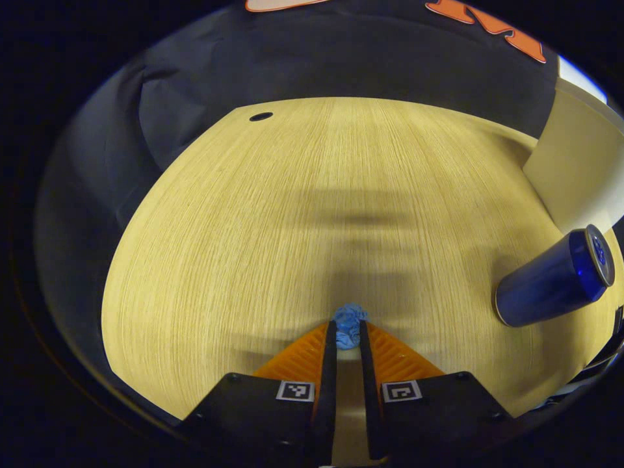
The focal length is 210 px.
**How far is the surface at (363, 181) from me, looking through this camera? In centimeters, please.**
24.2 cm

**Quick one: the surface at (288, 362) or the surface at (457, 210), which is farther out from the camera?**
the surface at (457, 210)

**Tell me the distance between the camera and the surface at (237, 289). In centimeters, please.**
17.8 cm

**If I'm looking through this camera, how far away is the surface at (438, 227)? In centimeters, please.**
18.8 cm

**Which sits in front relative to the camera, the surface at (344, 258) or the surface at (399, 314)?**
the surface at (399, 314)

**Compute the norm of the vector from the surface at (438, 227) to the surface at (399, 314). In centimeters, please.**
11.2 cm

